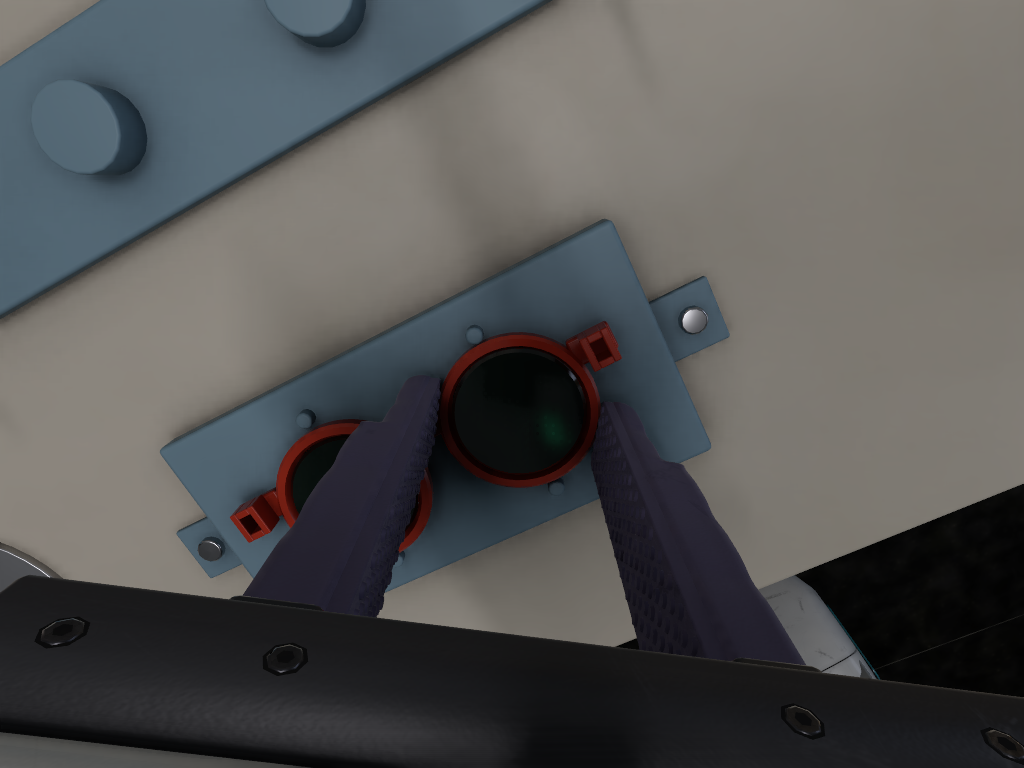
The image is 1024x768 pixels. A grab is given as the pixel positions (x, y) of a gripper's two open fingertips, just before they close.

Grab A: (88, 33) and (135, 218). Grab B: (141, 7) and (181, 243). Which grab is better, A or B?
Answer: A

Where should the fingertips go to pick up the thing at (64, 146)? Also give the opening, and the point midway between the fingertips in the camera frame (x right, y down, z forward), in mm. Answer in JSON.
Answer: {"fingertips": [[98, 44], [102, 208]], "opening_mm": 47, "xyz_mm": [-126, -78, 187]}

